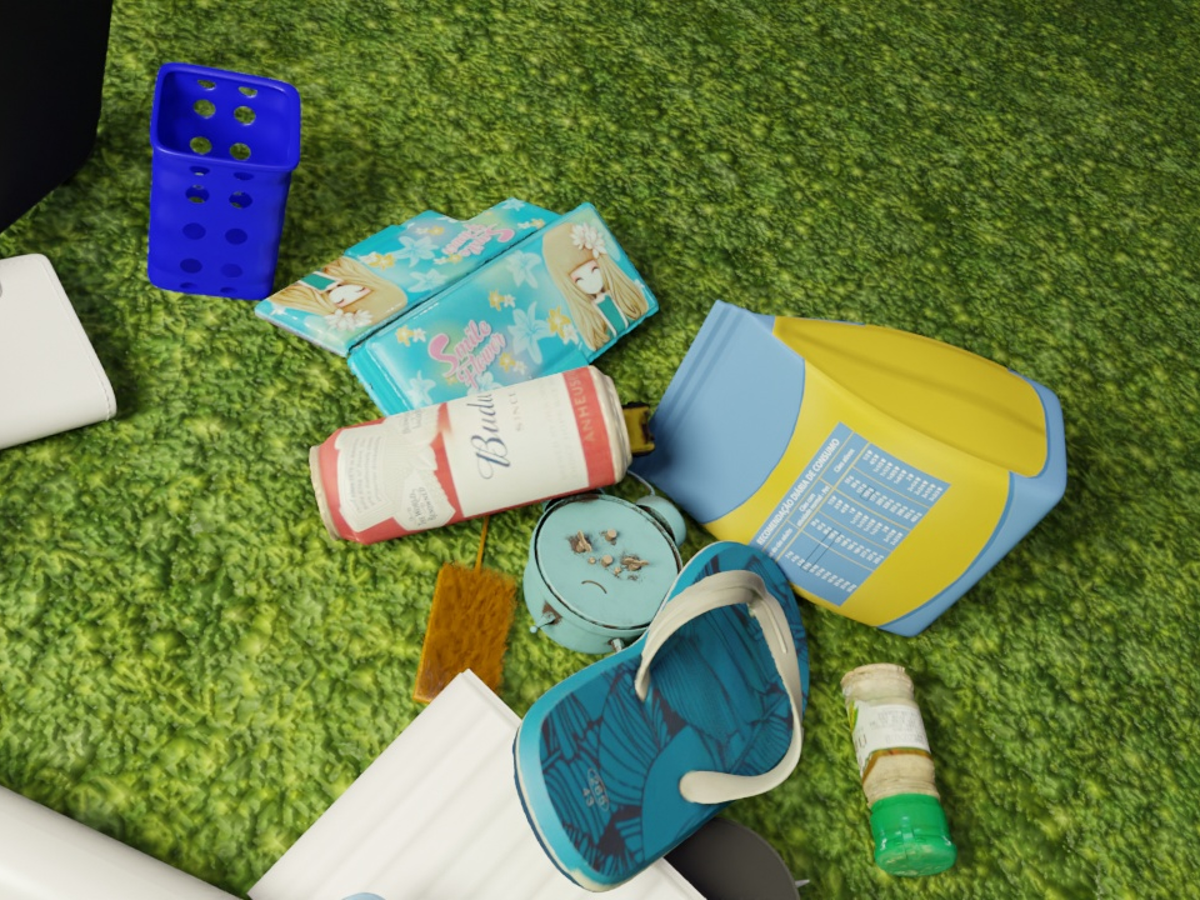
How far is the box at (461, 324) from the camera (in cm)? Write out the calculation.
Endpoints: (260, 317), (606, 228)
Physical span ≈ 23.4 cm
Span in the image = √((606 − 260)² + (317 − 228)²) = 357 px
Focal length ≈ 1150 px
Distance = focal length × physical span ÷ span in the image = 1150 × 23.4 ÷ 357 = 75.4 cm
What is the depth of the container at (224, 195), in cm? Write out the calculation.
Endpoints: (220, 69), (220, 296)
Physical span ≈ 14.1 cm
Span in the image = 296 − 69 = 227 px
Distance = focal length × physical span ÷ span in the image = 1150 × 14.1 ÷ 227 = 71.4 cm
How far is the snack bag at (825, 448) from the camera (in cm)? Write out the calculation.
Endpoints: (678, 367), (1027, 533)
Physical span ≈ 22.8 cm
Span in the image = √((1027 − 678)² + (533 − 367)²) = 386 px
Distance = focal length × physical span ÷ span in the image = 1150 × 22.8 ÷ 386 = 67.9 cm
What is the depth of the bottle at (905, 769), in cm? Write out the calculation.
Endpoints: (866, 664), (920, 876)
Physical span ≈ 12.0 cm
Span in the image = √((920 − 866)² + (876 − 664)²) = 219 px
Distance = focal length × physical span ÷ span in the image = 1150 × 12.0 ÷ 219 = 63.0 cm
